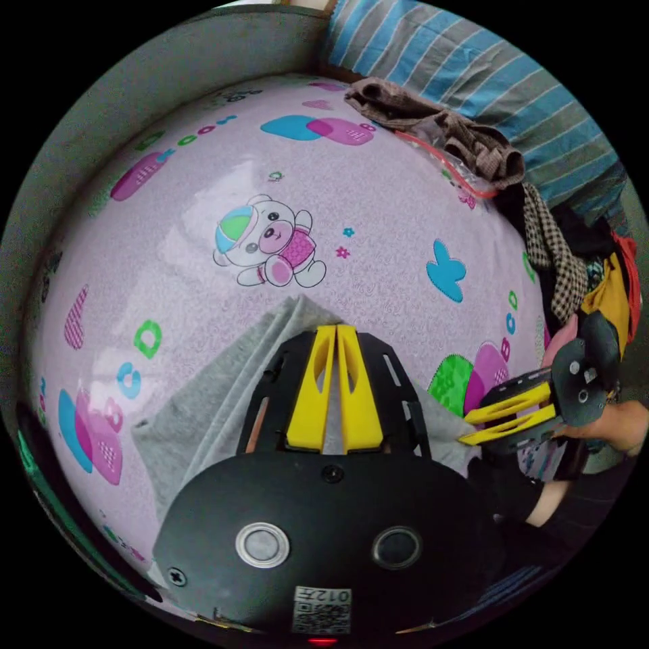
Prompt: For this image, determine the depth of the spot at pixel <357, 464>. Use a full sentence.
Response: The depth of the spot at pixel <357, 464> is 1.9 inches.

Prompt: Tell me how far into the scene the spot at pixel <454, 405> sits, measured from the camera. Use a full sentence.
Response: From the viewpoint of this photo, the spot at pixel <454, 405> is 8.6 inches away.

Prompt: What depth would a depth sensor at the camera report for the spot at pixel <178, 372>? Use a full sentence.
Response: From the lens, the spot at pixel <178, 372> is about 6.5 inches away.

